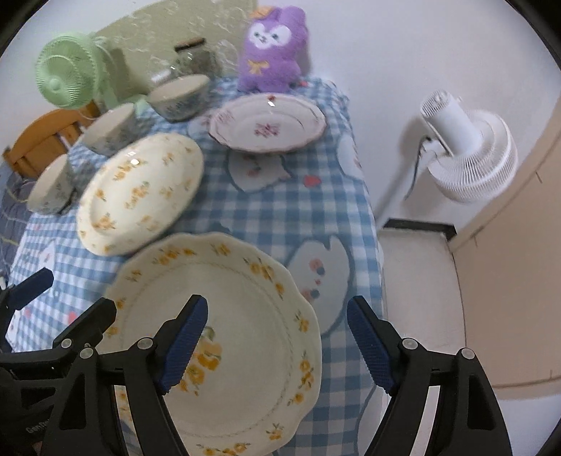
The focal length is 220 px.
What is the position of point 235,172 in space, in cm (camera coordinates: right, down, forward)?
(-6.0, -7.4, 28.6)

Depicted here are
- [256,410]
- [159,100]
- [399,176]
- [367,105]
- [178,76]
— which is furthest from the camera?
[399,176]

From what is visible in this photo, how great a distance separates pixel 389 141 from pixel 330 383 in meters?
0.697

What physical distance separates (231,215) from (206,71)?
15.16 inches

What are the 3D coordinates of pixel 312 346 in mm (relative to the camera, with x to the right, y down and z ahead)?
(24, 88, 147)

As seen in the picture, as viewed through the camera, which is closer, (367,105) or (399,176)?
(367,105)

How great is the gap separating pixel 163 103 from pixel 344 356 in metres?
0.438

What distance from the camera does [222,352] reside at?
0.554 feet

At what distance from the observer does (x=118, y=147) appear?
1.008 feet

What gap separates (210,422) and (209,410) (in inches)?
0.58

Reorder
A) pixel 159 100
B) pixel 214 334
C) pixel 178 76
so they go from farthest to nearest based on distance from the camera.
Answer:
pixel 178 76, pixel 159 100, pixel 214 334

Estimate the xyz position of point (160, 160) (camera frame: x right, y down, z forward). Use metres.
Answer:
(-0.180, -0.105, 0.289)

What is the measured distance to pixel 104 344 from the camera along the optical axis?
14.1cm

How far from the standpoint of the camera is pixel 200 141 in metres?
0.328

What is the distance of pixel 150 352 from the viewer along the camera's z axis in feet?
0.204

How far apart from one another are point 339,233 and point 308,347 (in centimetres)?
13.0

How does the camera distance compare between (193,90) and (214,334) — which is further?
(193,90)

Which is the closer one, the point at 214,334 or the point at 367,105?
the point at 214,334

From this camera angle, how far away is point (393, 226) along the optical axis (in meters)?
1.059

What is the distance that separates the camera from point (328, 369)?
0.547 feet

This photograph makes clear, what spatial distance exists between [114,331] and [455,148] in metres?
0.688

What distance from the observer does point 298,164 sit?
295 millimetres

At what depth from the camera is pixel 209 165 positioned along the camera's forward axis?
296mm
